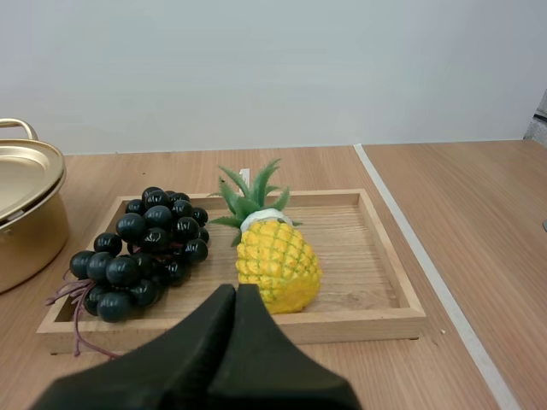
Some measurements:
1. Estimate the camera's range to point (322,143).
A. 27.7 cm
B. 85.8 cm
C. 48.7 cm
C
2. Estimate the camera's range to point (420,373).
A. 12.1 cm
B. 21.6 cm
B
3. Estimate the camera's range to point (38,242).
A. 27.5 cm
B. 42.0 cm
A
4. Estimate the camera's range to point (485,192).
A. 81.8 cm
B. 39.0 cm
B
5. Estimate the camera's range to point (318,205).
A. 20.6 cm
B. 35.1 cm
B
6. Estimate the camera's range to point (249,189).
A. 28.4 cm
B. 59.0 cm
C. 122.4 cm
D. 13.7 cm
A
